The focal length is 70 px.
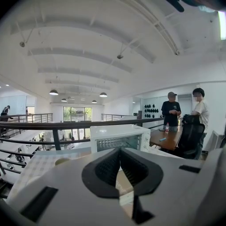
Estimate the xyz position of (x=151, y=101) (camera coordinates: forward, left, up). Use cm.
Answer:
(429.7, -275.5, 82.1)

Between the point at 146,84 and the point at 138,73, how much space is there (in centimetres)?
91.0

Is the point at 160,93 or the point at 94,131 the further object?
the point at 160,93

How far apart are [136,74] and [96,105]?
180.13 inches

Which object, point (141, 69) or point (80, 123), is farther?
point (141, 69)

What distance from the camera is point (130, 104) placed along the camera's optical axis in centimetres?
432.1

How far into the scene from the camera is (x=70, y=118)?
6016mm

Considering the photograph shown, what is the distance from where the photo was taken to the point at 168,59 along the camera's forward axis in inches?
64.82

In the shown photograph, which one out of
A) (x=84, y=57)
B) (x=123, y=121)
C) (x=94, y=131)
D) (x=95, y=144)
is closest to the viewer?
(x=95, y=144)

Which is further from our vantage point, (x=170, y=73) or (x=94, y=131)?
(x=170, y=73)

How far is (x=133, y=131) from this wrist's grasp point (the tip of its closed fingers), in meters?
0.33

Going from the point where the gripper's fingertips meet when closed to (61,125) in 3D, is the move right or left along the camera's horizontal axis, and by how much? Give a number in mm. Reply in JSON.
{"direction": "left", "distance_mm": 594}

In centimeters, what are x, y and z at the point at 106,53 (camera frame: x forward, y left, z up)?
(235.6, 32.3, 258.9)

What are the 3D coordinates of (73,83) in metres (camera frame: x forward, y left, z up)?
(4.510, 3.069, 2.232)

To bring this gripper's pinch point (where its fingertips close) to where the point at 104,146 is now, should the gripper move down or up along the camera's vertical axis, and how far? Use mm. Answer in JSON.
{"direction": "down", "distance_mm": 136}

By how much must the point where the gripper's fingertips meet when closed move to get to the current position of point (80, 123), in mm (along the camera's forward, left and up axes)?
(640, 400, -66)

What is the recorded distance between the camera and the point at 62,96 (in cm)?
561.4

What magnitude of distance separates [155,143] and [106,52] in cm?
349.5

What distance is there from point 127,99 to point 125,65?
2.09 metres

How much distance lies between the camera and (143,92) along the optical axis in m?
2.97

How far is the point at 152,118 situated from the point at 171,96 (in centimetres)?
78.6

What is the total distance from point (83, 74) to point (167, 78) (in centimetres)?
436.8

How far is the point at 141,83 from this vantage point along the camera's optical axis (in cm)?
303.3

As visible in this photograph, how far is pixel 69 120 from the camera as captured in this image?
6.02 meters

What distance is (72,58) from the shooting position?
2.44m

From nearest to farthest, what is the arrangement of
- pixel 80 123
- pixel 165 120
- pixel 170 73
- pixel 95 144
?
pixel 95 144 < pixel 80 123 < pixel 165 120 < pixel 170 73

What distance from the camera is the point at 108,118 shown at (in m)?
6.02
